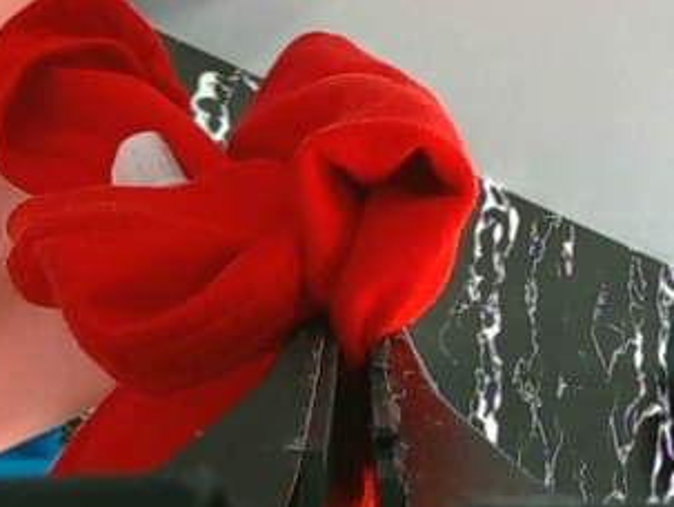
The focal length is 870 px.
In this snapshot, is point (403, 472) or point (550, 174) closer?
point (403, 472)

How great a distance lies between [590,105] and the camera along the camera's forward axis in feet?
1.590

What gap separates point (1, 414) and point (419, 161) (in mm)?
268

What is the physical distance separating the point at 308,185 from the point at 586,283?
58.9 centimetres

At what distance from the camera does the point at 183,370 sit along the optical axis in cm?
14.2

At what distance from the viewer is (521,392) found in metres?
0.626

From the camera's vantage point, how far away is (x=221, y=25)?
1.545 ft

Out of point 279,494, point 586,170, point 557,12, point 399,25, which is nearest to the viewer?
point 279,494

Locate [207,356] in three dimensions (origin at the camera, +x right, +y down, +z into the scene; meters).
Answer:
(-0.020, 0.016, 0.139)

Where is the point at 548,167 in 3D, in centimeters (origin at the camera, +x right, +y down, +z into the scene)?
(14.6, -5.9, 59.0)

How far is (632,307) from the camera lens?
2.337 feet

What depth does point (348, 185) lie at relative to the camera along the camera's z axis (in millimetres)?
133

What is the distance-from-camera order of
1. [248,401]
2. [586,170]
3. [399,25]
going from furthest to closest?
[586,170] > [399,25] > [248,401]

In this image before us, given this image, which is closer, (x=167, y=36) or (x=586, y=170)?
(x=167, y=36)

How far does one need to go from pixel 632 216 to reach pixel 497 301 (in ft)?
0.424

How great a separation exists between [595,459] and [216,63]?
0.411 meters

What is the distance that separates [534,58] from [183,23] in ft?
0.629

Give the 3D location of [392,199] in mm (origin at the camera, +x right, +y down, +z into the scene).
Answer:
(9, -8, 134)

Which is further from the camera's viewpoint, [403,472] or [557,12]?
[557,12]

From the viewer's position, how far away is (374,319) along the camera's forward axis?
0.427ft

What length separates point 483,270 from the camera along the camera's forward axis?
61.8cm

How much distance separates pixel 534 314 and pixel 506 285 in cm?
3.6

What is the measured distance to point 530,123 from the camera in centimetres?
52.3
